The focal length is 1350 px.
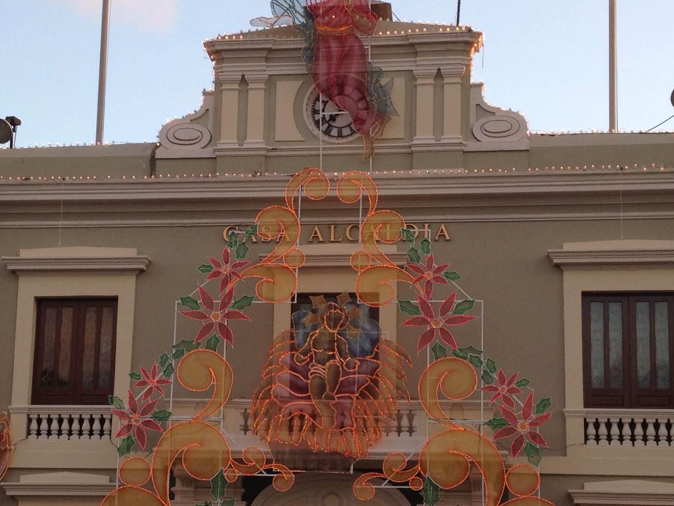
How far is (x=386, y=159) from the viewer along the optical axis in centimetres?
2041

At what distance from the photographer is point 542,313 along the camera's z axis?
19.3 metres

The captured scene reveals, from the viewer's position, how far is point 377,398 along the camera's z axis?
18.2 metres

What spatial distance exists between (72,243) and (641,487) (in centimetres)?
906

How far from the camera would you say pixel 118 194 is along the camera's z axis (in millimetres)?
20379

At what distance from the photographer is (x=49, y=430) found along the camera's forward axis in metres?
19.7

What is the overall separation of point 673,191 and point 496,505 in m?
5.24

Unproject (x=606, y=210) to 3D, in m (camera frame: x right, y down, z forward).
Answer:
(3.85, -0.60, 19.56)

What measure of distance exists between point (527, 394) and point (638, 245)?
2.70 meters

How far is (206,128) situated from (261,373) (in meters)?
4.06

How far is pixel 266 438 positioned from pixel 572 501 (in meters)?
4.27

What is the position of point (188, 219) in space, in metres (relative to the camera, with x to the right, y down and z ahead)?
(-2.24, -0.50, 20.30)

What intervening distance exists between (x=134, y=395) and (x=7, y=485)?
226cm

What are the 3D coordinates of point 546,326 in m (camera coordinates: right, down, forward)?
(2.97, 1.05, 19.28)

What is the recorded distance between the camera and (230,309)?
19078 millimetres

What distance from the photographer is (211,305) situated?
755 inches

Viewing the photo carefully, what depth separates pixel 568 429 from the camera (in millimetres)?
18774

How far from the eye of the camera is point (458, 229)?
779 inches
